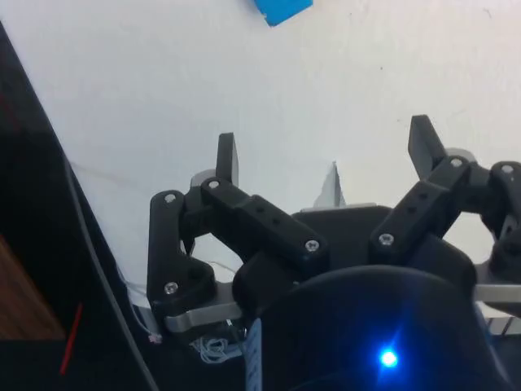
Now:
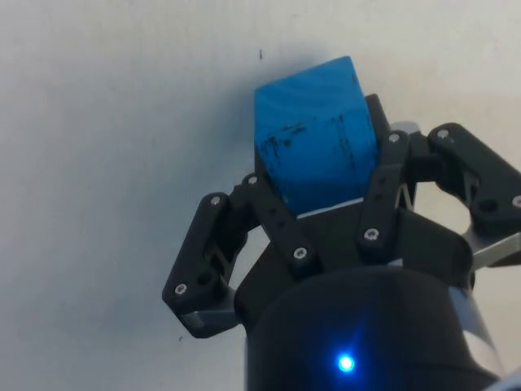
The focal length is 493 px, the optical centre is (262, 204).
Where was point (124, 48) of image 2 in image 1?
out of view
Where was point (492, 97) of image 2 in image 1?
out of view
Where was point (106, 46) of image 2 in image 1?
out of view
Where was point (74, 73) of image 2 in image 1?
out of view
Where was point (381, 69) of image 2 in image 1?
out of view
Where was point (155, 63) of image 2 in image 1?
out of view
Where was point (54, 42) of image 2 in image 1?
out of view
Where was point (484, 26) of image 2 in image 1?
out of view
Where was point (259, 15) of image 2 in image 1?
out of view
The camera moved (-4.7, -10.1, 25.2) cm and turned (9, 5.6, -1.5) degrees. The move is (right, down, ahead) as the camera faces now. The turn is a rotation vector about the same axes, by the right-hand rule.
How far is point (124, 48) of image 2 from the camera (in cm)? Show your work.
Same point in image 1: out of view, so can't triangulate
Estimated depth ≈ 26.7 cm
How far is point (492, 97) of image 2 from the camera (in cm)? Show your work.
Same point in image 1: out of view, so can't triangulate
Estimated depth ≈ 29.1 cm
